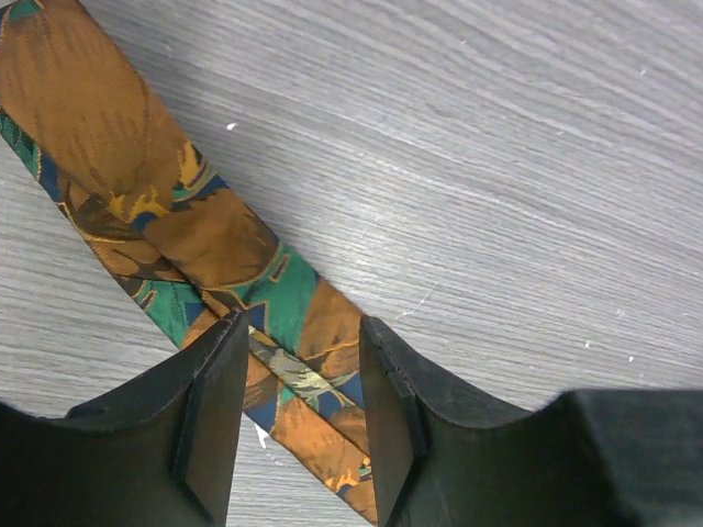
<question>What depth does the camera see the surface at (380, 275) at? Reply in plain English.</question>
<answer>0.196 meters from the camera.</answer>
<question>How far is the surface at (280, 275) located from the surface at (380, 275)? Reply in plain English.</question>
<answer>0.044 meters or so.</answer>
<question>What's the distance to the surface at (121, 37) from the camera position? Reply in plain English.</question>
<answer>Roughly 0.137 meters.</answer>
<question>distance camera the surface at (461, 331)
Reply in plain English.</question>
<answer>The camera is 0.220 meters from the surface at (461, 331).</answer>
